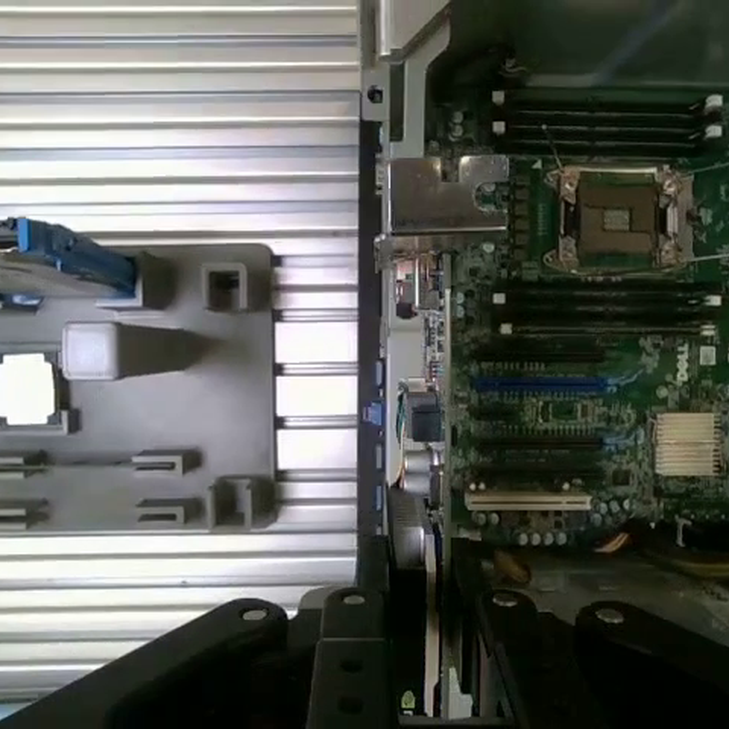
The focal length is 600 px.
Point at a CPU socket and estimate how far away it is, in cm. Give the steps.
Location: (623, 219)
Endpoints: (559, 218), (688, 218)
Span in pixels = 688 − 559 = 129 px
Real span ≈ 8.6 cm
Distance from the camera = focal length × real span ÷ span in pixels = 600 × 8.6 ÷ 129 = 40.0 cm
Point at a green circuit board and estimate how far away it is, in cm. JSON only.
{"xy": [626, 383], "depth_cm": 41.8}
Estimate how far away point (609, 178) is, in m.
0.412
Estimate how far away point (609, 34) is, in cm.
34.6
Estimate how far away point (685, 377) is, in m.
0.418
